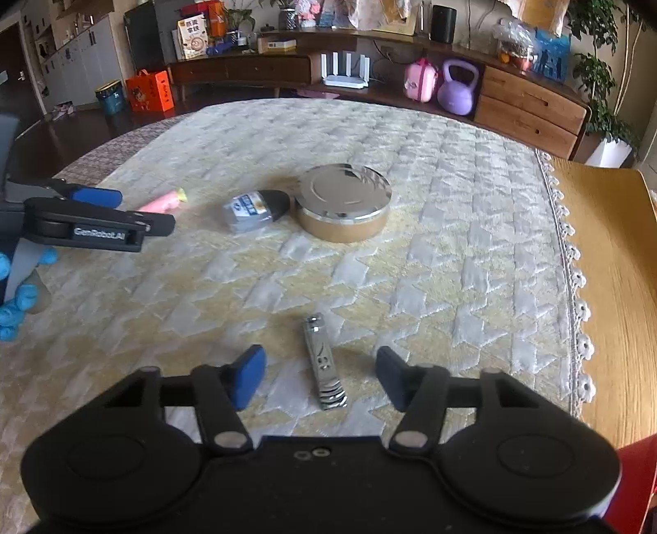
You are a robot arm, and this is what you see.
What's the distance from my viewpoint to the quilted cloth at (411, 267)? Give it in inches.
8.1 in
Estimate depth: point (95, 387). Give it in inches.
5.9 in
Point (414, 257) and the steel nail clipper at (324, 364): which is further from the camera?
point (414, 257)
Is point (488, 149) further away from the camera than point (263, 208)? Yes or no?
yes
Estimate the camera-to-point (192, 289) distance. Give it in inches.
7.8 in
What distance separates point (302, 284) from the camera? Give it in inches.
7.8 in
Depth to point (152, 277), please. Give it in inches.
8.1 in
